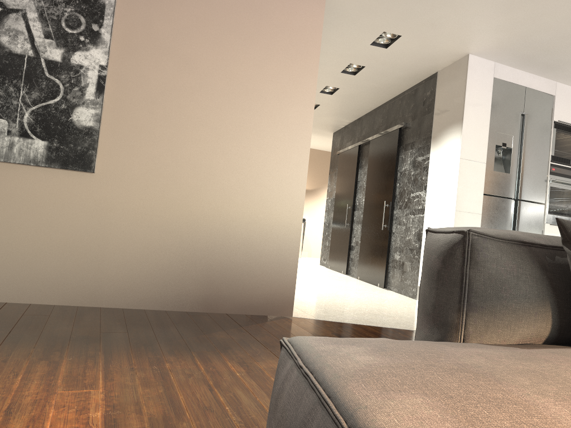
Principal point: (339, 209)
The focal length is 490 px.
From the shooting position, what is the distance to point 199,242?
11.0 feet

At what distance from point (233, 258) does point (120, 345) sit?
3.85 ft

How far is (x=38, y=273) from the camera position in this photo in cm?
306

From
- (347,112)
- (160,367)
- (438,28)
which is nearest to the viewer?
(160,367)

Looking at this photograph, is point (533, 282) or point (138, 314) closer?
point (533, 282)

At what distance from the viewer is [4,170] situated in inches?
119

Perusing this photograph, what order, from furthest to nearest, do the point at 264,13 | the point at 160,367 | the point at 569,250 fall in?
the point at 264,13 > the point at 160,367 > the point at 569,250

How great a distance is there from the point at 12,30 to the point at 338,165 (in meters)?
6.04

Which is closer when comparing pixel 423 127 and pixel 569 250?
pixel 569 250

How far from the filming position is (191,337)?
2.61m

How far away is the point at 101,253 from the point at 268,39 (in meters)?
1.85

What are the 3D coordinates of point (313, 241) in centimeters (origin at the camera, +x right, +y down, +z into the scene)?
(-60, 74, 1130)

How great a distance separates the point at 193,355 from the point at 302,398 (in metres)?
1.57

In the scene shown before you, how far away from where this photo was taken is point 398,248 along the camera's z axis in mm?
5834

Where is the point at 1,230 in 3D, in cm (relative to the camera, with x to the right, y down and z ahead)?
(-207, 13, 301)

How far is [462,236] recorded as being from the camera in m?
1.33

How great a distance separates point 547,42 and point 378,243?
10.1ft

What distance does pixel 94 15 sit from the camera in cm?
315

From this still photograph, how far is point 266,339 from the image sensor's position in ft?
8.98

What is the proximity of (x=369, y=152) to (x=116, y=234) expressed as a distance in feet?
14.6

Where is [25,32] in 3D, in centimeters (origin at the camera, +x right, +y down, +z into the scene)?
(-194, -110, 304)

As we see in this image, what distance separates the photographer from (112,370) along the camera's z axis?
6.39 ft

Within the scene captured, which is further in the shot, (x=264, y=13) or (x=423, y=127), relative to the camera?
(x=423, y=127)
